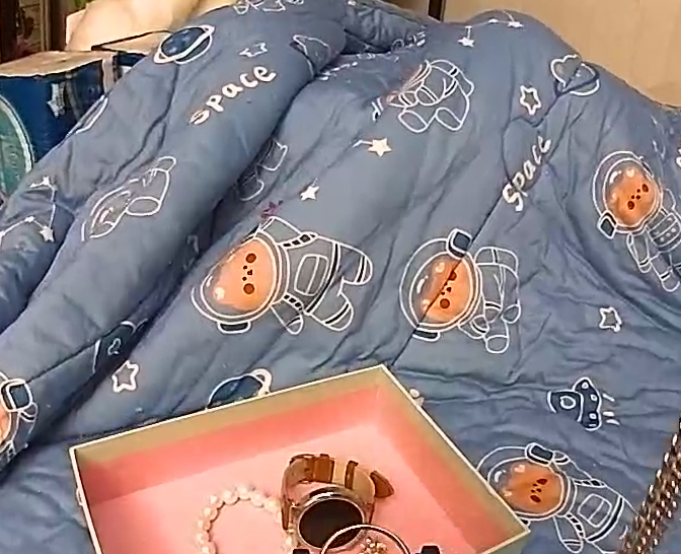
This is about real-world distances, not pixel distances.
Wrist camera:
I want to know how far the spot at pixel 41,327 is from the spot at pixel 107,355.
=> 0.049 meters.
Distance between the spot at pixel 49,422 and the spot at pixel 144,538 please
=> 0.100 meters.
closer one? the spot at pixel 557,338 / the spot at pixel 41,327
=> The spot at pixel 41,327.
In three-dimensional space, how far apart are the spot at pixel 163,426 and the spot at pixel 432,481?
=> 0.162 meters.
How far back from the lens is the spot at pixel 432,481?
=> 0.355 meters.
